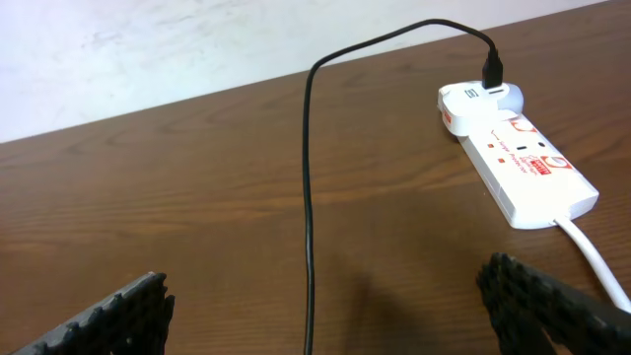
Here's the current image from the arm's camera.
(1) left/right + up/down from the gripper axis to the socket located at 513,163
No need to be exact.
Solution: Go 172 mm to the right and 33 mm down.
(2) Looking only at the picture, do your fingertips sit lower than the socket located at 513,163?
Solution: Yes.
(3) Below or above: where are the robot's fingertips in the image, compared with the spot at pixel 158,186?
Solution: The robot's fingertips appear below the spot at pixel 158,186 in the image.
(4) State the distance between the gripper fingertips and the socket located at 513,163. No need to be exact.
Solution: I'd put it at 254 mm.
